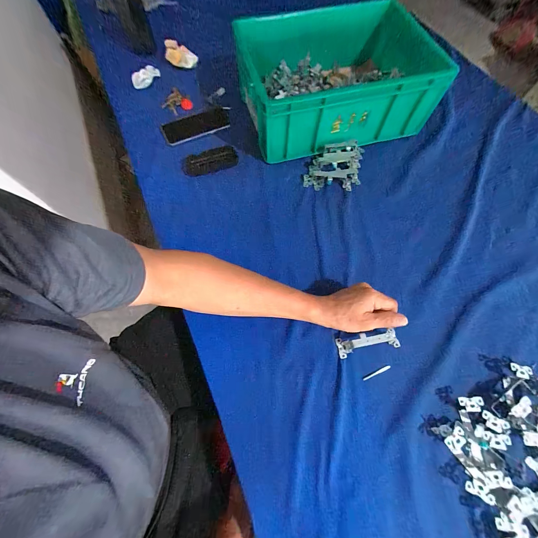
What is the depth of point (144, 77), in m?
0.663
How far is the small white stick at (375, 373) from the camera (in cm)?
41.6
